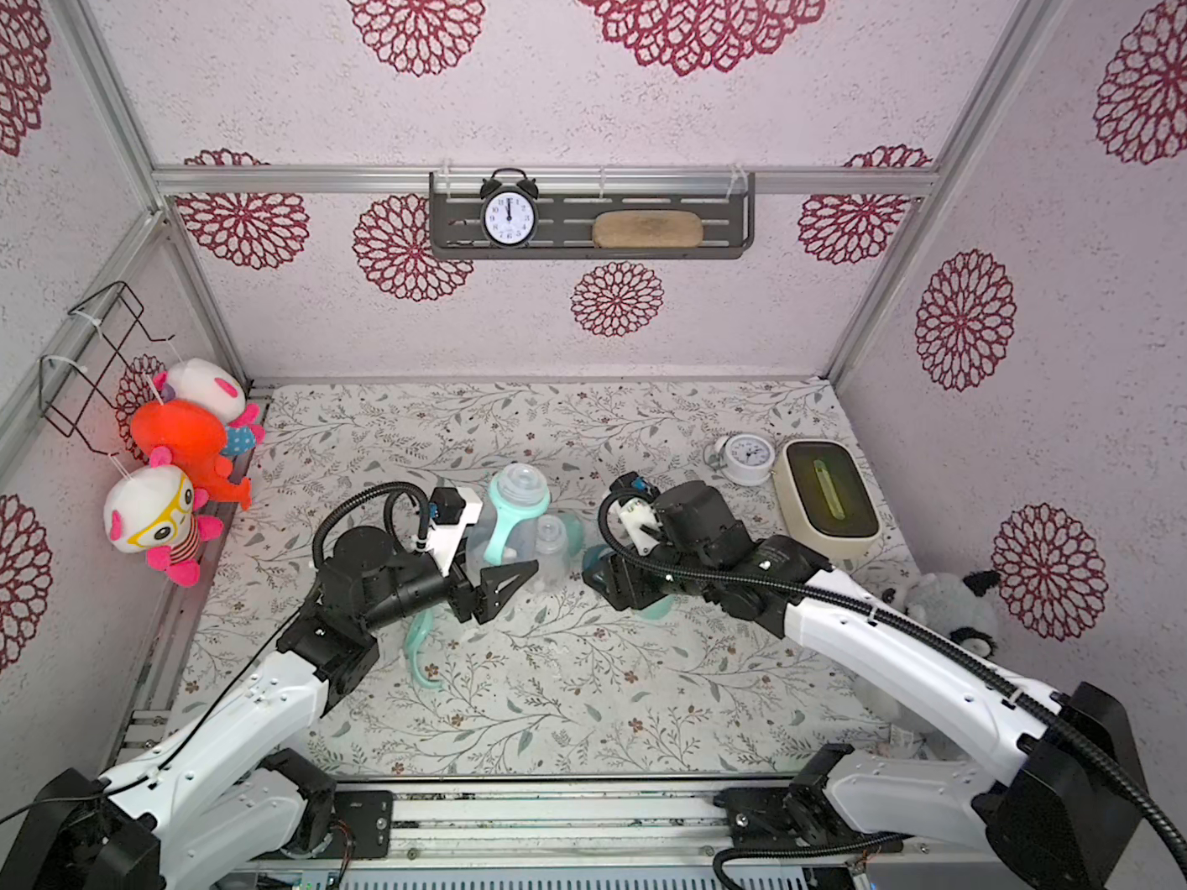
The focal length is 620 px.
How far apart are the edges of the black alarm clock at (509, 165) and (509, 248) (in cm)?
12.4
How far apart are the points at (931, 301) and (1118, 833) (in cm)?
80.7
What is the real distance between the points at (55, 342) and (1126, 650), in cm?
129.3
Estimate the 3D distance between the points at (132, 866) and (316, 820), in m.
0.299
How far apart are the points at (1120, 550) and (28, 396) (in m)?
1.239
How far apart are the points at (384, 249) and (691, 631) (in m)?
0.785
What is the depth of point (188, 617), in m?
0.949
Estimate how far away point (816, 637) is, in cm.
53.5
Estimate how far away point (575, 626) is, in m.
0.920
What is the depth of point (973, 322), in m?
0.921
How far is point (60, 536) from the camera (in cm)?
78.8
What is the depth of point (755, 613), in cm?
56.0
